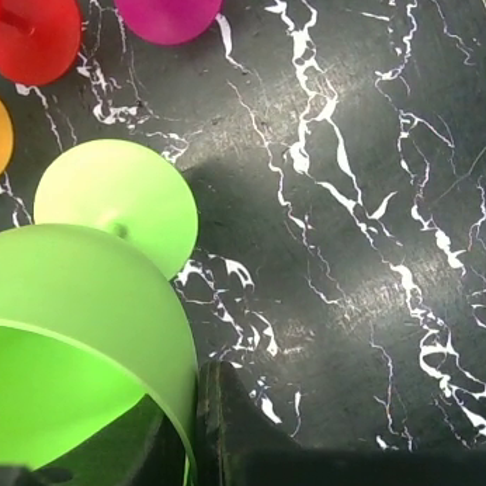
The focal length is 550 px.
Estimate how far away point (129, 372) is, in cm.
9.8
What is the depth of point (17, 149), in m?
0.40
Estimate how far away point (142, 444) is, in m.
0.09
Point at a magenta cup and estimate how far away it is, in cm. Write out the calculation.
Location: (167, 9)
Endpoints: (117, 5), (221, 5)
Apparent size = 221 − 117 = 104 px
Actual size ≈ 6.9 cm
Distance = focal length × actual size / apparent size = 550 × 6.9 / 104 = 36.5 cm
